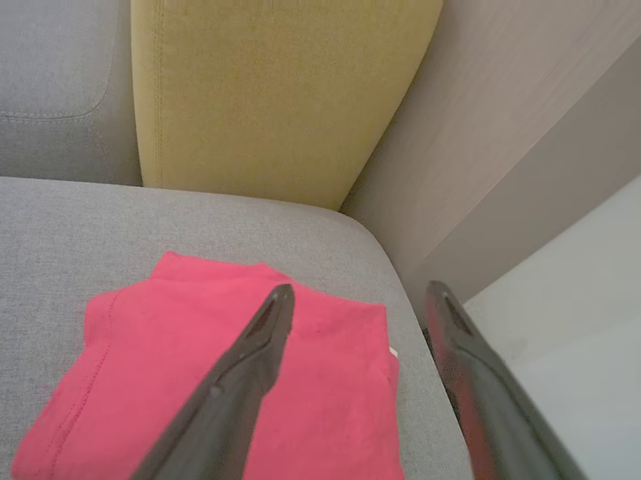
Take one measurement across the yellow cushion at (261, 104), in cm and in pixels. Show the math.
Actual size ≈ 31.3 cm
Edge pixels: (135, 104), (398, 104)
Size in the image = 398 - 135 = 263 px
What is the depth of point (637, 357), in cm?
37.6
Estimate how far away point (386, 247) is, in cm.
48.5
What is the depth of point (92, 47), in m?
0.445
